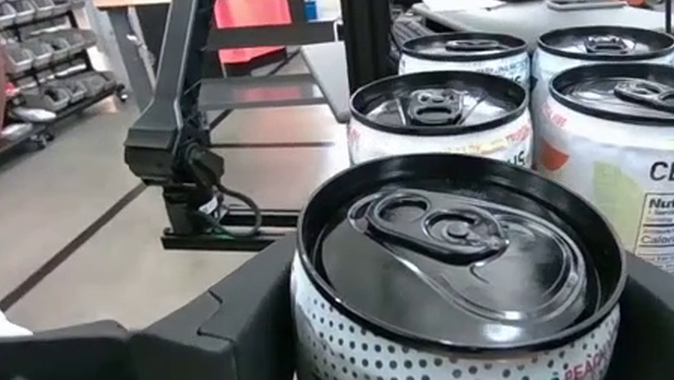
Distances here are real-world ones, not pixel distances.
Input: How much is the distance from the spot at column 48, row 38 to the spot at column 626, row 89? Reply in plain English.
Output: About 4211 millimeters, straight-line.
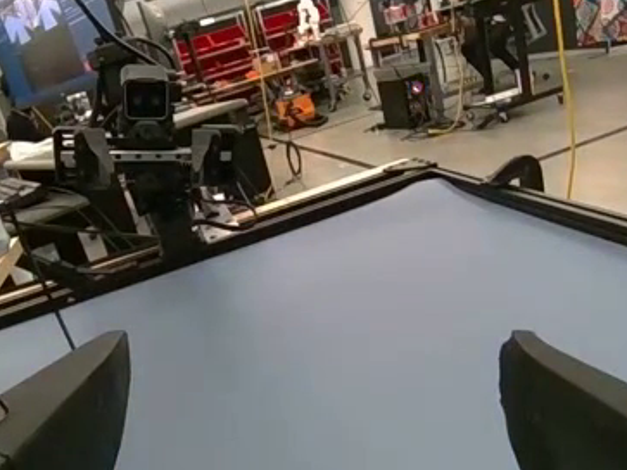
Input: How much is the distance from the spot at column 57, row 68 to the spot at column 201, row 450? Reply in plain English.
Output: About 1226 millimeters, straight-line.
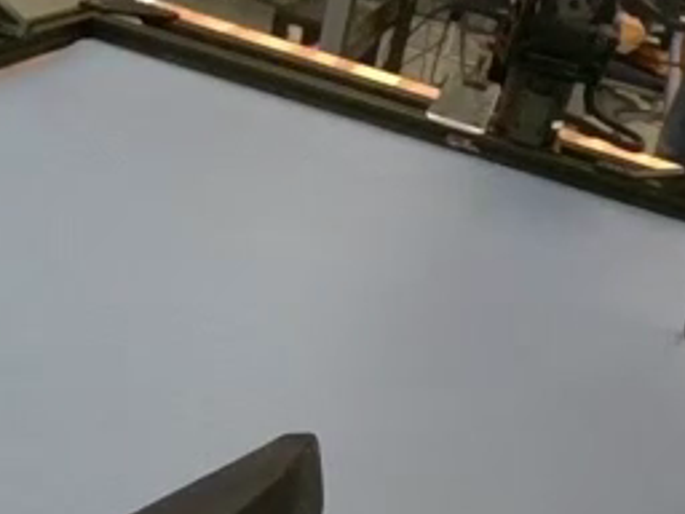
Input: How much is the distance from the spot at column 675, row 491 to the spot at column 367, row 341? Reply in plain English.
Output: About 178 millimeters, straight-line.
